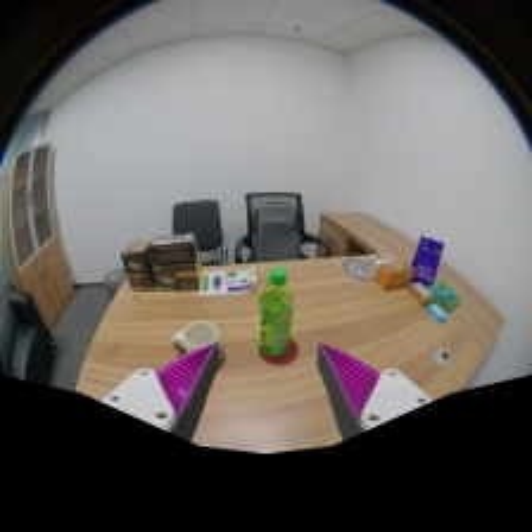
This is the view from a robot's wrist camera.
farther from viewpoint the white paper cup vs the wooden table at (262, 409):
the white paper cup
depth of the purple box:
62.0 cm
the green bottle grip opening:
5.2 cm
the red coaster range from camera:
41.4 cm
